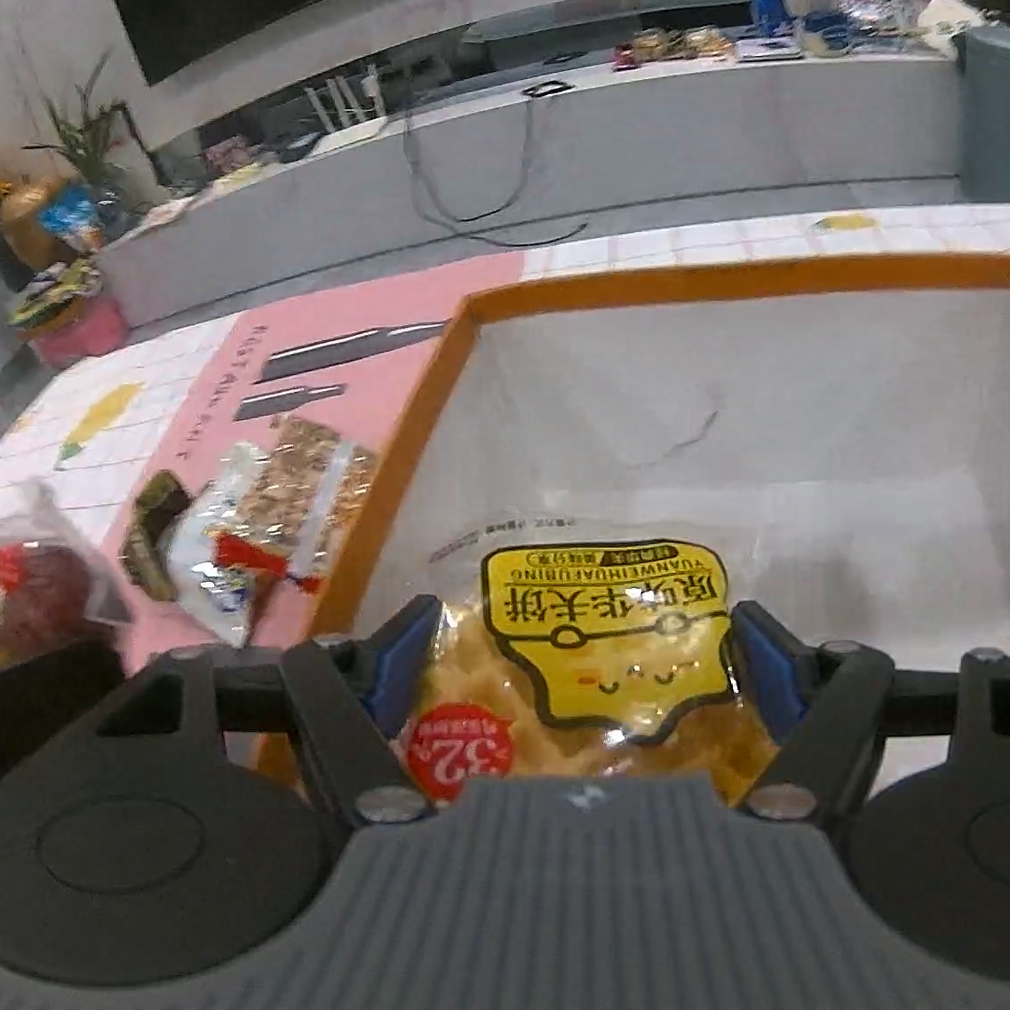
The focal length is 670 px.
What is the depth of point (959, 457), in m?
0.26
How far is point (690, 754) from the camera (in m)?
0.11
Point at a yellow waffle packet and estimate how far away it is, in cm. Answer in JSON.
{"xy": [608, 638], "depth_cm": 11.8}
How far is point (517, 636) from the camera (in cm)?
11.8
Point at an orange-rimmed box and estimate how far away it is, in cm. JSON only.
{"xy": [777, 274], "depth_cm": 21.5}
